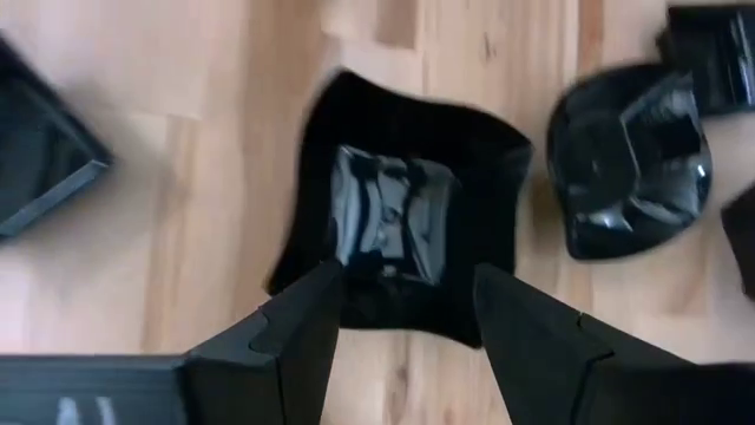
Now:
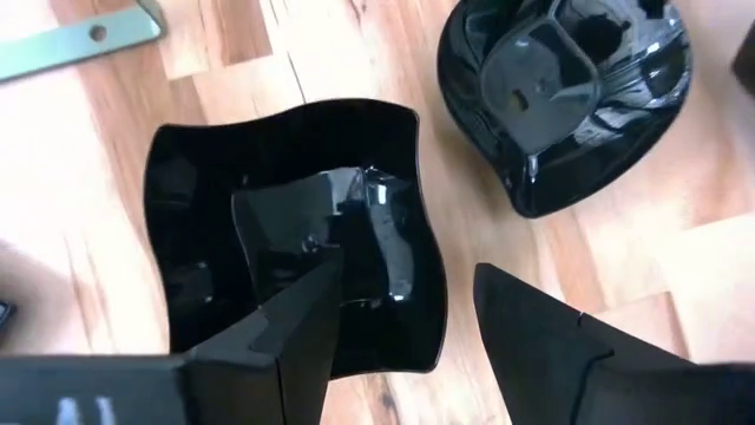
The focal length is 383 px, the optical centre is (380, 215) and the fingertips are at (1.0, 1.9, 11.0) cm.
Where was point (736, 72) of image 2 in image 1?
[722, 219]
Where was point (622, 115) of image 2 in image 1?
[648, 209]
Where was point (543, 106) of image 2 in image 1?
[601, 179]
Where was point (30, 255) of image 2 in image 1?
[137, 125]
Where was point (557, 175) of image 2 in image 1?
[594, 234]
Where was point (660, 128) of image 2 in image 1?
[669, 232]
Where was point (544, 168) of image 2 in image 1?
[587, 225]
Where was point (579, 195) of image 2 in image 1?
[609, 255]
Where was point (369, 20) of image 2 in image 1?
[496, 63]
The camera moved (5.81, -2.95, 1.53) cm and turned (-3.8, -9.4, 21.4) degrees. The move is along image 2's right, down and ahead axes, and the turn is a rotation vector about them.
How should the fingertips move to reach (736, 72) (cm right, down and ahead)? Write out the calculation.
In image 1: (722, 219)
Lens distortion: small
With the camera's turn undone = (722, 219) rotated by (3.8, 9.4, -21.4) degrees = (827, 29)
Shift in x = 827 − 736 = 91 px
Pixels from centre = 827 − 380 = 447 px
Depth = (focal length × move right − pixels from centre × move ahead) ÷ shift = (383 × 5.81 − 447 × 1.53) ÷ 91 = (2225.23 − 683.91) ÷ 91 = 1541.32 ÷ 91 = 16.9 cm
Right of the camera ≈ 15.9 cm
Down from the camera ≈ -6.4 cm
Offset = (right, down, depth) − fingertips = (15.9, -6.4, 16.9) − (1.0, 1.9, 11.0) = (14.9, -8.3, 5.9) cm
Between the fingers? no
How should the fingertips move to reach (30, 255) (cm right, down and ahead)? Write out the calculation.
In image 1: (137, 125)
Lens distortion: small
With the camera's turn undone = (137, 125) rotated by (3.8, 9.4, -21.4) degrees = (196, 185)
Shift in x = 196 − 30 = 166 px
Pixels from centre = 196 − 380 = -184 px
Depth = (focal length × move right − pixels from centre × move ahead) ÷ shift = (383 × 5.81 − (-184) × 1.53) ÷ 166 = (2225.23 − (-281.52)) ÷ 166 = 2506.75 ÷ 166 = 15.1 cm
Right of the camera ≈ -14.0 cm
Down from the camera ≈ 1.6 cm
Offset = (right, down, depth) − fingertips = (-14.0, 1.6, 15.1) − (1.0, 1.9, 11.0) = (-15.0, -0.3, 4.1) cm
Between the fingers? no
